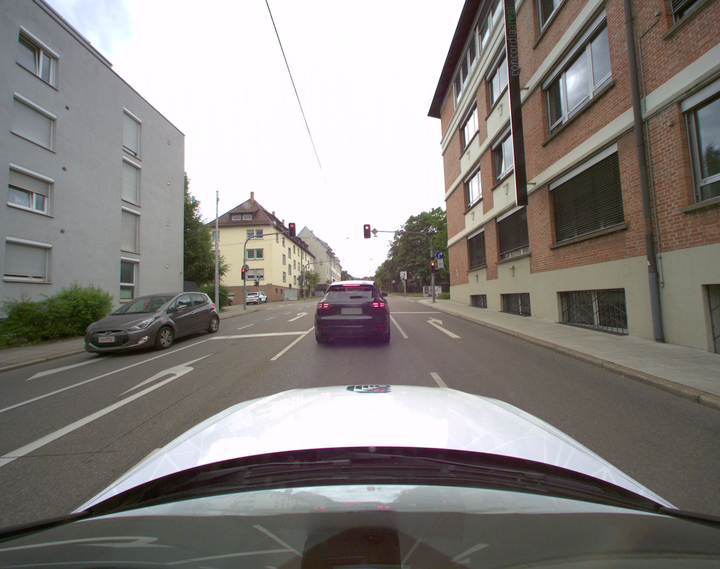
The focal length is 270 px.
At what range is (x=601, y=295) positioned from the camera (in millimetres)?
7685

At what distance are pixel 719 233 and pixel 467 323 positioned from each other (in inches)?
256

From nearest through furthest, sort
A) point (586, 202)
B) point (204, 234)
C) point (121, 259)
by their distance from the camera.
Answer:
point (586, 202)
point (121, 259)
point (204, 234)

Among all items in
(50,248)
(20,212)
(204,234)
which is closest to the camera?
(20,212)

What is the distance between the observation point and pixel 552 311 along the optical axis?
9.41 m

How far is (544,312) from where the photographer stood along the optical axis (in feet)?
32.3

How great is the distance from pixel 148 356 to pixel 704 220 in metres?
12.4

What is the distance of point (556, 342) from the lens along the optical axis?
641 cm

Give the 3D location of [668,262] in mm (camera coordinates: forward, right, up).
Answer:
(5754, 6479, 437)

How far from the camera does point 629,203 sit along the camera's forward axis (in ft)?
21.5

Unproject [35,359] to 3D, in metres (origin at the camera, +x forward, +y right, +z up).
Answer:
(6.82, -8.33, -1.91)

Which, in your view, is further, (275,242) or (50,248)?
(275,242)

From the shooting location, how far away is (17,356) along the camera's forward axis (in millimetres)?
7091

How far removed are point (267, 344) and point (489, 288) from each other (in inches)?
455

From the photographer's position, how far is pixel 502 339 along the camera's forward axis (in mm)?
7420

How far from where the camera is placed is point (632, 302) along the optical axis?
21.5 feet

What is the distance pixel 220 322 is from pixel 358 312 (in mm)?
6827

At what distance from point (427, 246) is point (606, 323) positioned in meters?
36.7

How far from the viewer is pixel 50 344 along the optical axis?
8455mm

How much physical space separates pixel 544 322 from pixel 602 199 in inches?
156

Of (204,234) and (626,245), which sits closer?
(626,245)

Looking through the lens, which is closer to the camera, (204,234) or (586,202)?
(586,202)

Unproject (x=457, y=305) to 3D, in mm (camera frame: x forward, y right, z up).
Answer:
(17232, 5938, -1406)
